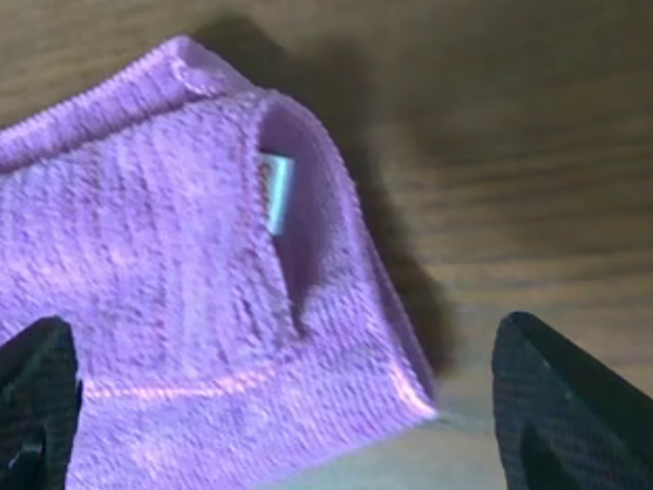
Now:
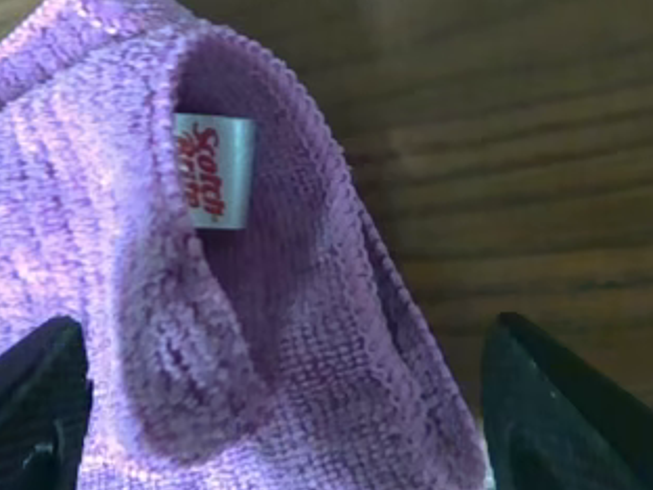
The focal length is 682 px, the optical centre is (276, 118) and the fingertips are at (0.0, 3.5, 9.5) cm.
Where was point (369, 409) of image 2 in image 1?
[366, 352]
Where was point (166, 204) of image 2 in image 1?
[250, 206]
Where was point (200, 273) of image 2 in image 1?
[269, 252]
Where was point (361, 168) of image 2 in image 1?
[363, 198]
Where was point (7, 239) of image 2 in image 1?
[107, 232]
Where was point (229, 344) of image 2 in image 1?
[279, 301]
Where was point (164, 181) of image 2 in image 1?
[249, 191]
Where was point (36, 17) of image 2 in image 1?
[126, 74]
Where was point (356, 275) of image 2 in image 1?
[361, 268]
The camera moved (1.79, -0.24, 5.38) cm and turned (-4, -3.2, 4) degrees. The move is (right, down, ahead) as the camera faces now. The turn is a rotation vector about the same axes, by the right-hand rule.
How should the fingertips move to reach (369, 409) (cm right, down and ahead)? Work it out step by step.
In image 1: (366, 352)
Lens distortion: small
With the camera's turn undone = (366, 352) rotated by (4, 3.2, -4) degrees = (417, 294)
Disparity in y = 294 - 409 = -115 px
Pixels from centre = 294 - 118 = 176 px
Depth = (focal length · move down - pixels from centre · move ahead) / disparity = (682 · (-0.24) - 176 · 5.38) / (-115) = (-163.68 - 946.88) / (-115) = -1110.56 / (-115) = 9.7 cm
Right of the camera = (x - centre x) · depth / focal length = (369 - 276) · 9.7 / 682 = 1.3 cm
Down from the camera = (y - centre y) · depth / focal length = (409 - 118) · 9.7 / 682 = 4.1 cm
Offset = (right, down, depth) - fingertips = (1.3, 4.1, 9.7) - (0.0, 3.5, 9.5) = (1.3, 0.6, 0.2) cm
Would the fingertips close on that exact spot? yes
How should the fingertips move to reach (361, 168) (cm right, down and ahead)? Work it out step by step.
In image 1: (363, 198)
Lens distortion: small
With the camera's turn undone = (363, 198) rotated by (4, 3.2, -4) degrees = (405, 143)
Disparity in x = 405 - 361 = 44 px
Pixels from centre = 405 - 276 = 129 px
Depth = (focal length · move right - pixels from centre · move ahead) / disparity = (682 · 1.79 - 129 · 5.38) / 44 = (1220.78 - 694.02) / 44 = 526.76 / 44 = 12.0 cm
Right of the camera = (x - centre x) · depth / focal length = (361 - 276) · 12.0 / 682 = 1.5 cm
Down from the camera = (y - centre y) · depth / focal length = (168 - 118) · 12.0 / 682 = 0.9 cm
Offset = (right, down, depth) - fingertips = (1.5, 0.9, 12.0) - (0.0, 3.5, 9.5) = (1.5, -2.6, 2.5) cm
Would the fingertips close on that exact spot? no
